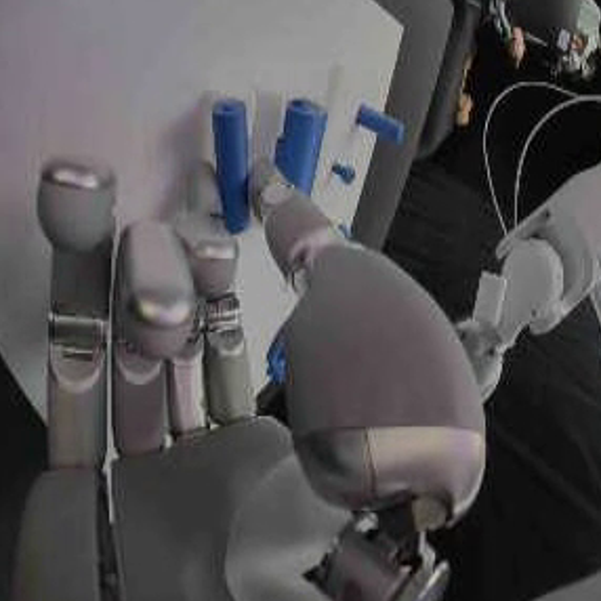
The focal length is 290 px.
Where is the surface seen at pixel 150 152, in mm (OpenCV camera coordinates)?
(-57, -46, 92)

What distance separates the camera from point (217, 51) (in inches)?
3.67

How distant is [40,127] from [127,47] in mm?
35

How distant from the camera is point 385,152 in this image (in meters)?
0.397

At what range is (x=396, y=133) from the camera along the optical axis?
21.4cm

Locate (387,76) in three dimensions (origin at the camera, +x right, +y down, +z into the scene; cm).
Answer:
(10.1, -18.8, 26.1)

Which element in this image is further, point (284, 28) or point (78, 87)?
point (284, 28)

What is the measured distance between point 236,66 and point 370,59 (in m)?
0.163

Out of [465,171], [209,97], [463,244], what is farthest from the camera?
[465,171]

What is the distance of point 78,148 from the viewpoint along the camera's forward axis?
6.7cm

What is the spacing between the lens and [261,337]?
0.917 ft

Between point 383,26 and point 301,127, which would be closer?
point 301,127

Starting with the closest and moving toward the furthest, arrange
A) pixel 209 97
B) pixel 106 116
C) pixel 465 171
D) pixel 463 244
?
pixel 106 116 < pixel 209 97 < pixel 463 244 < pixel 465 171

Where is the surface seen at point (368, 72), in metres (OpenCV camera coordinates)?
(0.066, -0.158, 0.216)

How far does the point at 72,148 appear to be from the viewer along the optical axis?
0.215ft

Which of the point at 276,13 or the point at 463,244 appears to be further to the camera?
the point at 463,244

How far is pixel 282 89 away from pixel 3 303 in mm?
155

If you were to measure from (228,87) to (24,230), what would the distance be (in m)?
0.096

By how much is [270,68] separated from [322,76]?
0.180 ft

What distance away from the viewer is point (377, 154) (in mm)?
361

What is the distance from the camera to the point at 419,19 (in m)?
0.286

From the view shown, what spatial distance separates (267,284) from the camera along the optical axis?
0.777 feet

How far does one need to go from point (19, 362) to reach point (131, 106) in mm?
96
